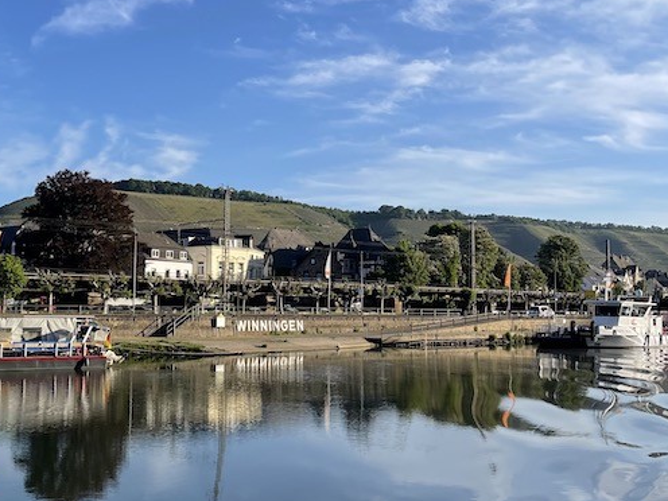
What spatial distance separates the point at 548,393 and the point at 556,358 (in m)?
29.2

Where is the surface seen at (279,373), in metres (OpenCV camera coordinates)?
(-3.70, 8.27, 56.42)

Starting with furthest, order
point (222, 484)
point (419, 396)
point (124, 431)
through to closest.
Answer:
point (419, 396)
point (124, 431)
point (222, 484)

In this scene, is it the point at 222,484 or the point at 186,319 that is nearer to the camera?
the point at 222,484

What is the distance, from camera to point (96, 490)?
78.6 feet

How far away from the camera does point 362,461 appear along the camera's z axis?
95.7 ft

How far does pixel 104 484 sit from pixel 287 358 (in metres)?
43.9

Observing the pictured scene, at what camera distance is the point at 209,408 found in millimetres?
39371

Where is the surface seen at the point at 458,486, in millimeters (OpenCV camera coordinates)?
(3696, 7083, 25741)

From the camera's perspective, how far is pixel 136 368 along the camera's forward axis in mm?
55914

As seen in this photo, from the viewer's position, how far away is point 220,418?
121 ft

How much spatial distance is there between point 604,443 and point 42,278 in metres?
58.1

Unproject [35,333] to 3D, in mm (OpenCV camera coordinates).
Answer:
(-20736, 5779, 57031)

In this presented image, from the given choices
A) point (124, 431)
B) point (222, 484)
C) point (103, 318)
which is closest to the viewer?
point (222, 484)

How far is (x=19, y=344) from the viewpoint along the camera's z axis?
53.1m

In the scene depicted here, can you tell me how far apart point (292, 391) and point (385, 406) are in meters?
6.67

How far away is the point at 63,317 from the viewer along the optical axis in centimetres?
5889

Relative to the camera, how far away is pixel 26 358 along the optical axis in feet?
168

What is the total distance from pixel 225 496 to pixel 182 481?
209cm

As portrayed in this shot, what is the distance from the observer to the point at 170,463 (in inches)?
1090

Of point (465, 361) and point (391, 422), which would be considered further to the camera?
point (465, 361)

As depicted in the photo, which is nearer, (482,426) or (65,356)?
(482,426)

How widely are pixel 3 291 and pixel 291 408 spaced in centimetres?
4041
